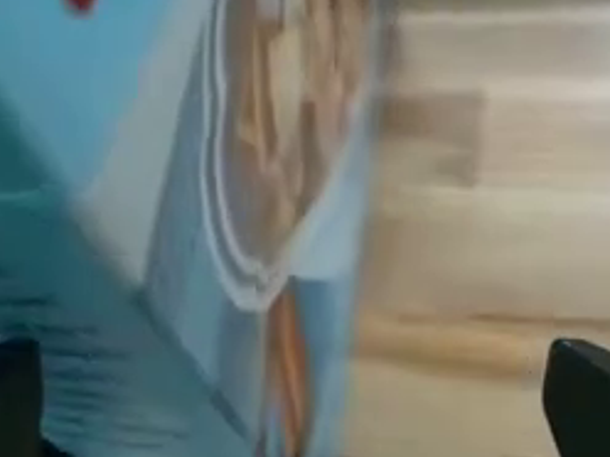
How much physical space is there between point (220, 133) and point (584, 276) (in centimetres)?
14.3

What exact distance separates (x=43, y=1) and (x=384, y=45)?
214 millimetres

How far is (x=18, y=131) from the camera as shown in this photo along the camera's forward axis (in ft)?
0.248

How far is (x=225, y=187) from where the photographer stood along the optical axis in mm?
128

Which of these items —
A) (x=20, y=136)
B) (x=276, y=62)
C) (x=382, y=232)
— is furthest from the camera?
(x=382, y=232)

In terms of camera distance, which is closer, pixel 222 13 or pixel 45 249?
pixel 45 249

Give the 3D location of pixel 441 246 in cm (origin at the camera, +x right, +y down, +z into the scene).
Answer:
(4.0, 0.6, 24.6)

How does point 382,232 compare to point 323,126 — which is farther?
point 382,232

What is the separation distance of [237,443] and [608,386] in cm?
7.2

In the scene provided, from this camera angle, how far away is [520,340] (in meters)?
0.225

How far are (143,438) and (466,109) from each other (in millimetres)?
168

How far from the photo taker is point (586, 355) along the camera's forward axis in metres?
0.102

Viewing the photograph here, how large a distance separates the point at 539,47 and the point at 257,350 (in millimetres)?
181

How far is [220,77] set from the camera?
0.125 m

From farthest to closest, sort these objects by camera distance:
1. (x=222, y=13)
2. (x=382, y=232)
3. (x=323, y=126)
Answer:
1. (x=382, y=232)
2. (x=323, y=126)
3. (x=222, y=13)

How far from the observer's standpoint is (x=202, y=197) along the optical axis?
4.67 inches

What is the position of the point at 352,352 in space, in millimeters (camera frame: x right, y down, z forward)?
(13, 36, 232)

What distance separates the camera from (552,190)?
0.817 feet

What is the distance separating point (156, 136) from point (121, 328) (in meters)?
0.027

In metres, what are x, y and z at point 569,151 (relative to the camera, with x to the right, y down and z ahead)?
(0.081, -0.024, 0.255)

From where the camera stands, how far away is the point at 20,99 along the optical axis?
0.075 m

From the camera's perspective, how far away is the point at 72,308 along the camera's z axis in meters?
0.105

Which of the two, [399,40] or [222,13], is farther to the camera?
[399,40]
